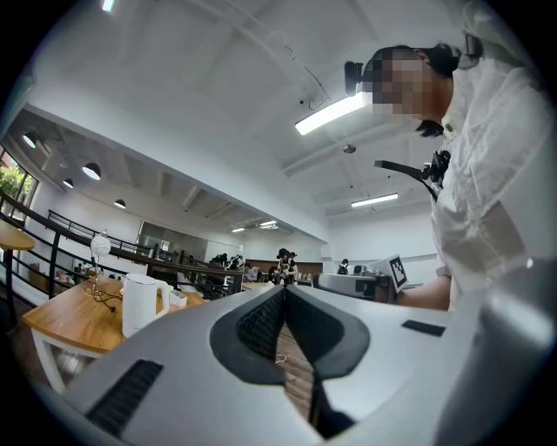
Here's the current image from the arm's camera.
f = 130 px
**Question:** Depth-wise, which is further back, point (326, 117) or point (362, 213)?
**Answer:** point (362, 213)

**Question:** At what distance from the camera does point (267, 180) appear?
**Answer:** 285 centimeters

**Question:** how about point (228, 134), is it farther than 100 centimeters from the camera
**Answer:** yes

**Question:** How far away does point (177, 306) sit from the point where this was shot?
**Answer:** 76 centimeters

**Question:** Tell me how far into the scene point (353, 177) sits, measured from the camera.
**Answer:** 312 centimeters

